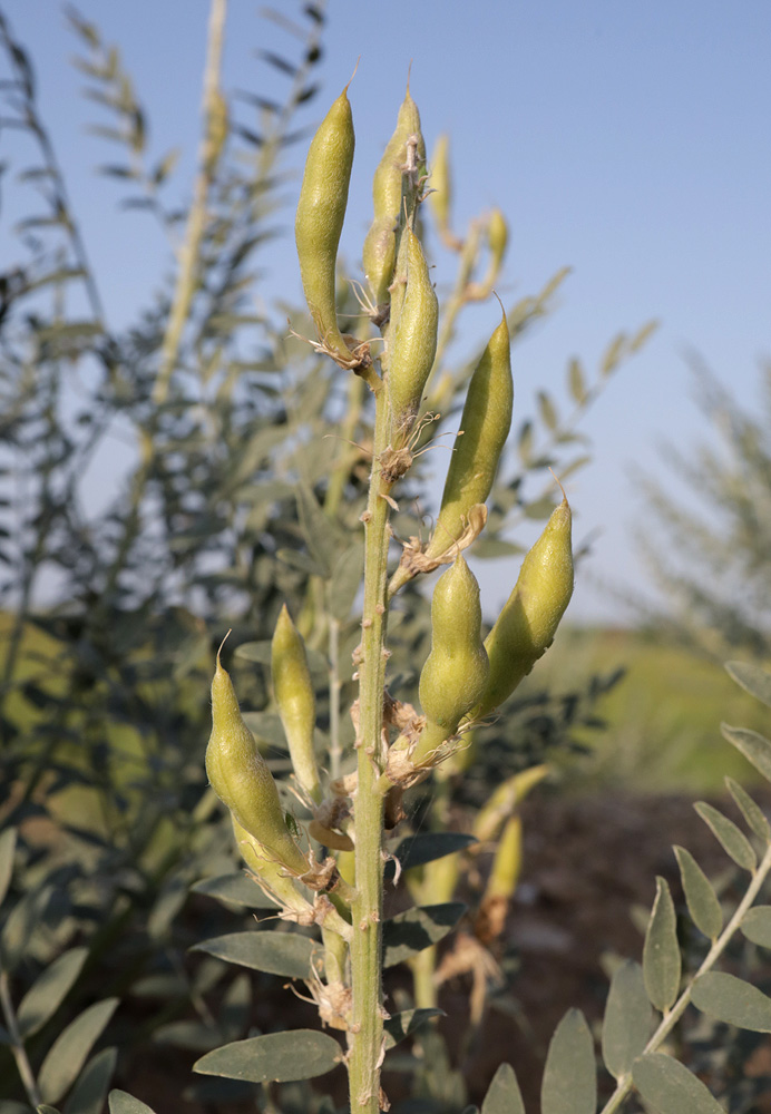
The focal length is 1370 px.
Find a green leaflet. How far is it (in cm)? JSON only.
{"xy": [274, 1057], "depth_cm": 17.7}
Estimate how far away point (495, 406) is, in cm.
16.9
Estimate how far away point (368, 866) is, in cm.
16.6
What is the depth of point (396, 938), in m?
0.196
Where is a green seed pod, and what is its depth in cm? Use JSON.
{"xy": [325, 217], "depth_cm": 16.4}
